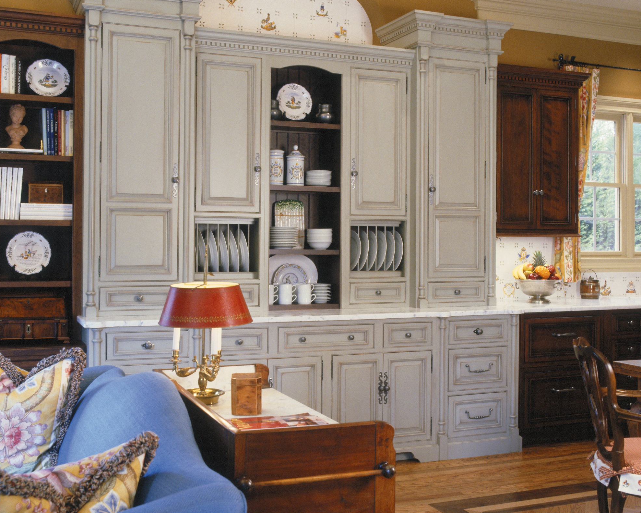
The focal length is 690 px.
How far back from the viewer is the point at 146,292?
3.76 meters

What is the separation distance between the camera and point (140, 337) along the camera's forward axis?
11.8ft

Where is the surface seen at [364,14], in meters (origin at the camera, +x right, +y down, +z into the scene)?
(0.31, -1.69, 4.92)

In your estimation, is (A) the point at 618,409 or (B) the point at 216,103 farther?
(B) the point at 216,103

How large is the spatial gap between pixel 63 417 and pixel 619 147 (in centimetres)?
511

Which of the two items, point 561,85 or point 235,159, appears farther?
point 561,85

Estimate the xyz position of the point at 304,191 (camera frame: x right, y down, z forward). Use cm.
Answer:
(-10, -40, 427)

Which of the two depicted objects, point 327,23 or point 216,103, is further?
point 327,23

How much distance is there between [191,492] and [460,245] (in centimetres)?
340

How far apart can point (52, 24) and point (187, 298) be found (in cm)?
226

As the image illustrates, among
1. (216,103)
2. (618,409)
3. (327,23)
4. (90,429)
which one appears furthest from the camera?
(327,23)

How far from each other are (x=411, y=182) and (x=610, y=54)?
2.44m

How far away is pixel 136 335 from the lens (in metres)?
3.60

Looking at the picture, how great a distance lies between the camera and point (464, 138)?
4545 millimetres

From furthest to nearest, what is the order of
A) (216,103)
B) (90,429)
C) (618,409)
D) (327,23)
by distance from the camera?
(327,23), (216,103), (618,409), (90,429)

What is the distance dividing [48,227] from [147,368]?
106 cm

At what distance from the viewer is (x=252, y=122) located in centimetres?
406

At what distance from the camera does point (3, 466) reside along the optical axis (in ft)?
7.35

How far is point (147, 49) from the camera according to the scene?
3755mm

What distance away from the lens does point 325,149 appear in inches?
180

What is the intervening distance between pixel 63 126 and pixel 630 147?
4482 millimetres

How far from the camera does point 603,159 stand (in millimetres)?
5828

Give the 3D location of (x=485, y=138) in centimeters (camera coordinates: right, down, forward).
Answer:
(108, -77, 460)
